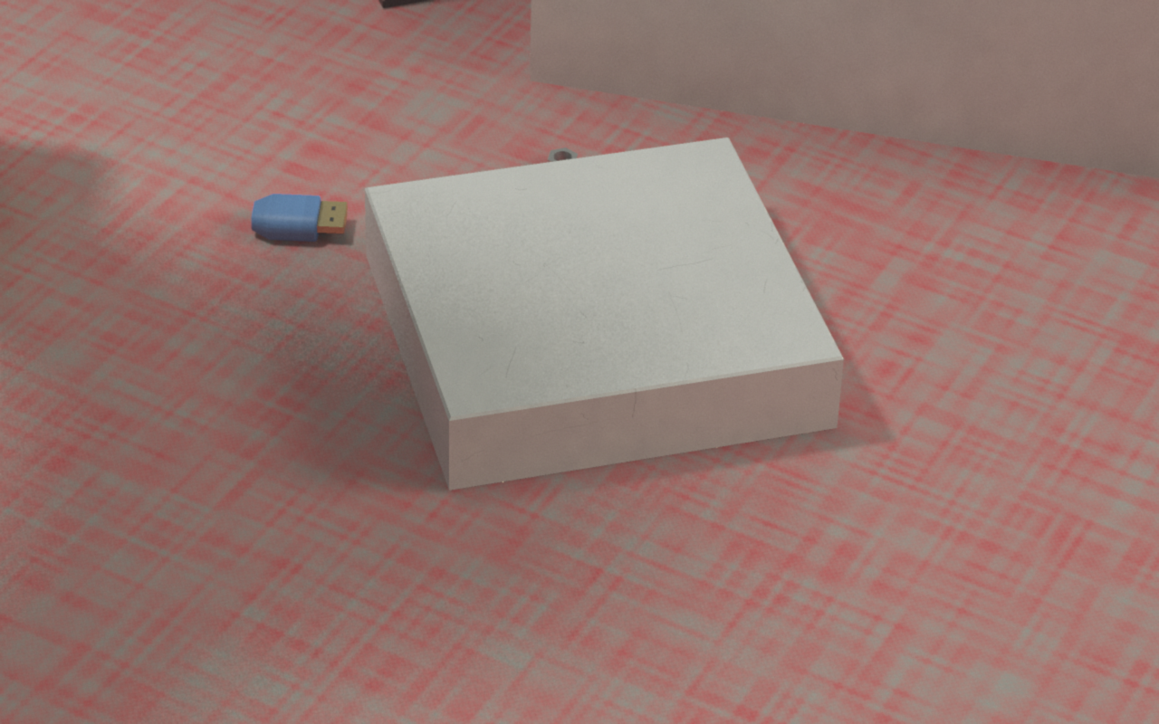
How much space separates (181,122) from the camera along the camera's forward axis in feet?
3.669

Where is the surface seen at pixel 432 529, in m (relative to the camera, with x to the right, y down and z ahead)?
(-0.044, 0.050, 0.959)

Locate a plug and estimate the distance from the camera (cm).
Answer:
(297, 217), 106.1 cm

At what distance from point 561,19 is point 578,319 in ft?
0.559

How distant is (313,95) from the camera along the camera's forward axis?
1133mm

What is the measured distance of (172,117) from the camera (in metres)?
1.121

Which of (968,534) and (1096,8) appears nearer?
(968,534)

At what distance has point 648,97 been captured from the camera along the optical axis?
1.136 meters

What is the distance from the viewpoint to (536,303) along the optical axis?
3.272 ft

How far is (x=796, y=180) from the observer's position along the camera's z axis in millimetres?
1101

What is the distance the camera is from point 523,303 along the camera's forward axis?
99.7 cm

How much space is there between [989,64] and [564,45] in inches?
5.92

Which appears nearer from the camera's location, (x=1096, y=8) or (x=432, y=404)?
(x=432, y=404)

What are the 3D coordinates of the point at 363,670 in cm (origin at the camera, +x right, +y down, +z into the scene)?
(-6.2, 8.8, 91.3)

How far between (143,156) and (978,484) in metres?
0.318

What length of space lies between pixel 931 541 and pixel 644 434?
0.093m

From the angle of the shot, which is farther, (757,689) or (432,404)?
(432,404)

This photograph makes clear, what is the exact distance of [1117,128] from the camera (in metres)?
1.098
